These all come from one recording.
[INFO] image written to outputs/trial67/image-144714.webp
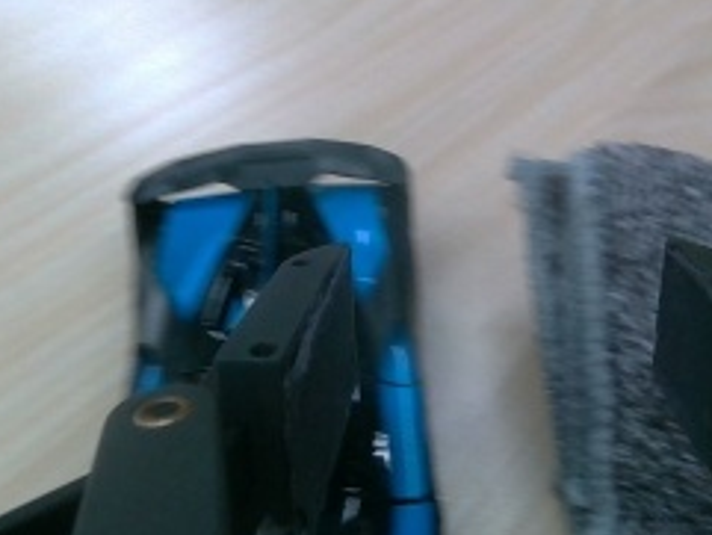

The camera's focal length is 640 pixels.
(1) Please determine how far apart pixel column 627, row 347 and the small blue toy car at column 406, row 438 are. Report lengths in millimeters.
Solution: 49 mm
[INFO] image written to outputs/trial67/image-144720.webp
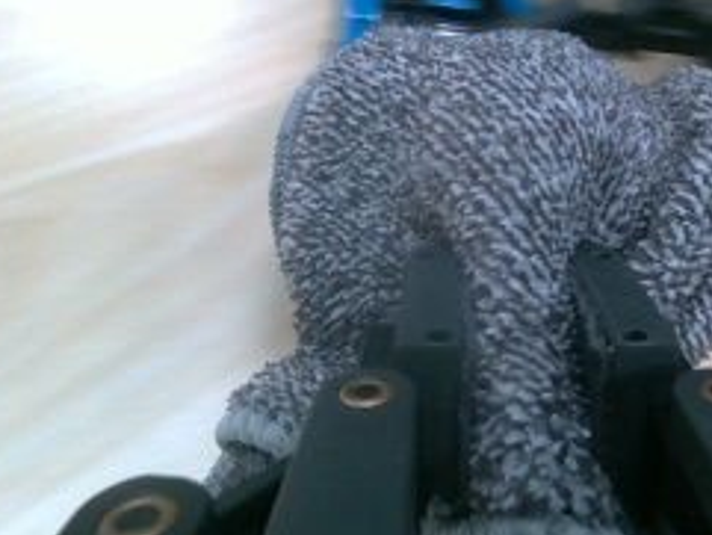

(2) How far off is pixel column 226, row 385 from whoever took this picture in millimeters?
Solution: 161 mm
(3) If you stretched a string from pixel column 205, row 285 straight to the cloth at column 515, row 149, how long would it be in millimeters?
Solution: 102 mm
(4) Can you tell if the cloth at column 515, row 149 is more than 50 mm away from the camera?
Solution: yes
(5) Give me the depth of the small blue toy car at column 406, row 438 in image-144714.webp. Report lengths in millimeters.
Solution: 133 mm
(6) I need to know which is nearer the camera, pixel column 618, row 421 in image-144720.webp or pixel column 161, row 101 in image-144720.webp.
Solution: pixel column 618, row 421 in image-144720.webp
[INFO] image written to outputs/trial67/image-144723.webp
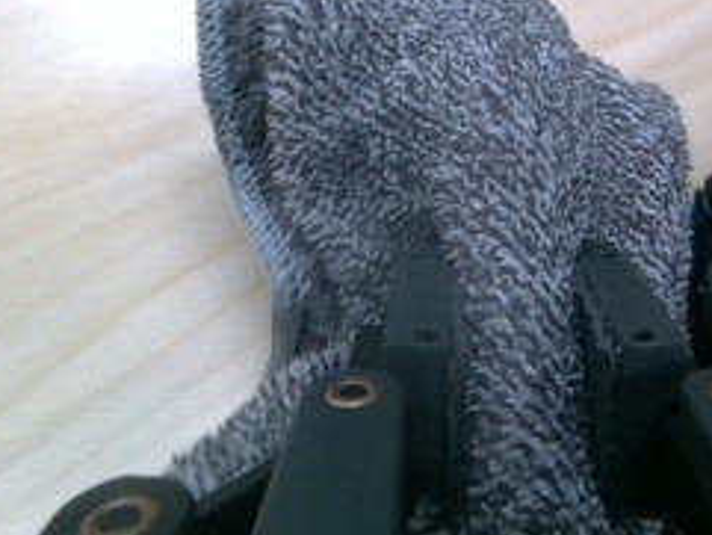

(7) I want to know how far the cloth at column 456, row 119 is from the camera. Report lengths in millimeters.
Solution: 84 mm
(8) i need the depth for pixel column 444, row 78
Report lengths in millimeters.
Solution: 86 mm
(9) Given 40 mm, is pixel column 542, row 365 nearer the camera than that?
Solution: no
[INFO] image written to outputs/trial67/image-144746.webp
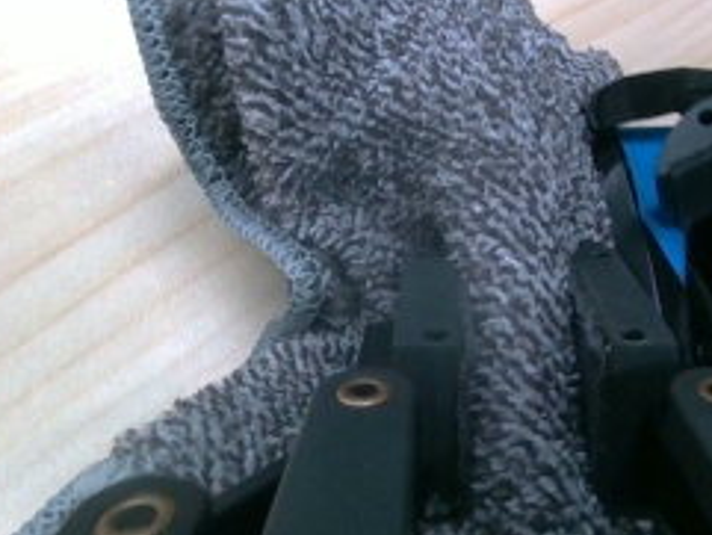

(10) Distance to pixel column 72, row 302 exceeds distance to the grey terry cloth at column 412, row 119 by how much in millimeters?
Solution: 40 mm
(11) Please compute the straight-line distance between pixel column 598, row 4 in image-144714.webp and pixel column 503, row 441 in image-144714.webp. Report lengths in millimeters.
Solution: 186 mm
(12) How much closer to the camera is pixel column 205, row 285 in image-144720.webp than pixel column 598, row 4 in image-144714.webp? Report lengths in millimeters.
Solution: 73 mm
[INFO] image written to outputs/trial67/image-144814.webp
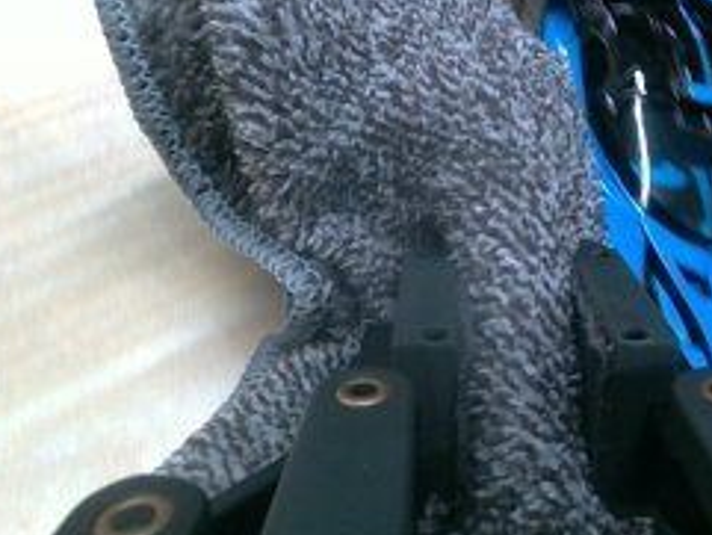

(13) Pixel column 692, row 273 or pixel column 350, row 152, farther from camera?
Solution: pixel column 692, row 273
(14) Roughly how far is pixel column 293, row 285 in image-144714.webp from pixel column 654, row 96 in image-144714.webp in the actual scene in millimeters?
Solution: 182 mm
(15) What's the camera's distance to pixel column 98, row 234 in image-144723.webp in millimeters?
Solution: 136 mm
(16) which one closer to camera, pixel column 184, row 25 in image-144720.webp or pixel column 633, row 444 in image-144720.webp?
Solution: pixel column 633, row 444 in image-144720.webp
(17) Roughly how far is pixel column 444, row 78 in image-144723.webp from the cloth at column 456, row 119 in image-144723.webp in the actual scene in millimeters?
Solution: 7 mm
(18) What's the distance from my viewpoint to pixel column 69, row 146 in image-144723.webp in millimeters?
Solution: 146 mm
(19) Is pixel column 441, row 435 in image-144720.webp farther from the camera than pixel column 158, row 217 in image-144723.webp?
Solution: no
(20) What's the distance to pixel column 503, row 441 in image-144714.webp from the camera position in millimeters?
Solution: 154 mm
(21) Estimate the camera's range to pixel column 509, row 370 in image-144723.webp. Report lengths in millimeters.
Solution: 74 mm
